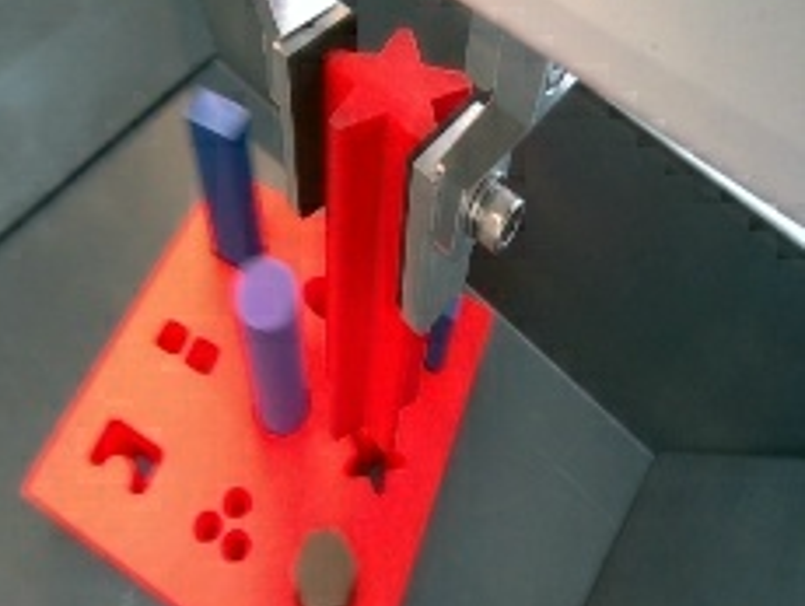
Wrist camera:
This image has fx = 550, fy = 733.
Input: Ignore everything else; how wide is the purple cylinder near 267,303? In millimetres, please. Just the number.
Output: 27
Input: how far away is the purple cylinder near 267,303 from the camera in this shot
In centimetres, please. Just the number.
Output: 27.3
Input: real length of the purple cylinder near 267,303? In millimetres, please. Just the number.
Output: 98
